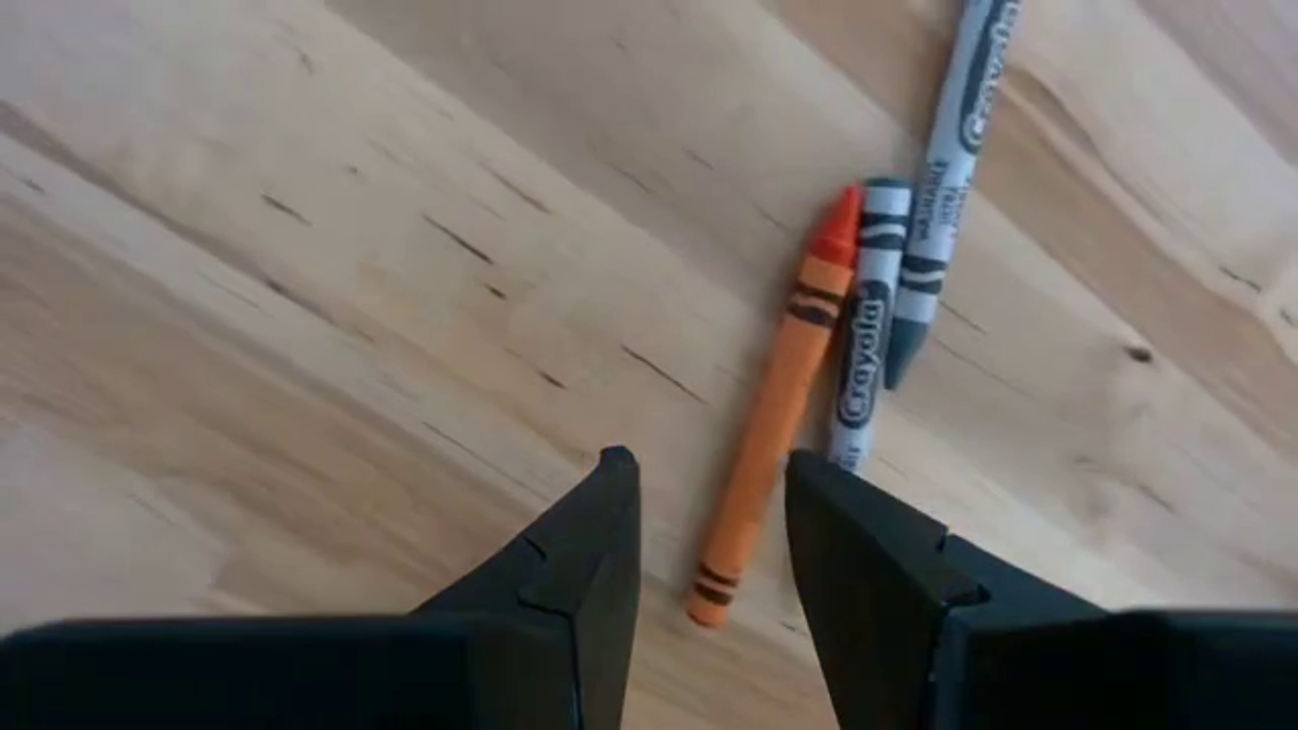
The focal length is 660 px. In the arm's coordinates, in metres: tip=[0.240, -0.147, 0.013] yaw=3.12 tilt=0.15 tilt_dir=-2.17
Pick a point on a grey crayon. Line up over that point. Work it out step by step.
Grey crayon: pixel (869, 349)
Going straight down, the gripper lands at: (703, 427)
Gap right in the image ~ 0.031 m
Gap up in the image ~ 0.017 m
Image right, in the arm's axes = (cos(yaw), sin(yaw)) = (cos(3.12), sin(3.12)) = (-1.000, 0.022)
Image up, in the arm's axes = (-sin(yaw), cos(yaw)) = (-0.022, -1.000)
Move = gap right * image right + gap up * image up = 0.031 * (-1.000, 0.022) + 0.017 * (-0.022, -1.000) = (-0.031, -0.016) m
New position = tip + move = (0.240, -0.147) + (-0.031, -0.016) = (0.209, -0.163) m
Length of the move = sqrt((-0.031)**2 + (-0.016)**2) = 0.035 m
Lined up before moving (within 0.02 m)? 0.035 >= 0.02, so no
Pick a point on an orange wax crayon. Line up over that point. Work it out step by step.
Orange wax crayon: pixel (773, 406)
Going straight down, the gripper lands at: (703, 427)
Gap right in the image ~ 0.013 m
Gap up in the image ~ 0.005 m
Image right, in the arm's axes = (cos(yaw), sin(yaw)) = (cos(3.12), sin(3.12)) = (-1.000, 0.022)
Image up, in the arm's axes = (-sin(yaw), cos(yaw)) = (-0.022, -1.000)
Move = gap right * image right + gap up * image up = 0.013 * (-1.000, 0.022) + 0.005 * (-0.022, -1.000) = (-0.013, -0.005) m
New position = tip + move = (0.240, -0.147) + (-0.013, -0.005) = (0.227, -0.152) m
Length of the move = sqrt((-0.013)**2 + (-0.005)**2) = 0.014 m
Lined up before moving (within 0.02 m)? 0.014 < 0.02, so yes
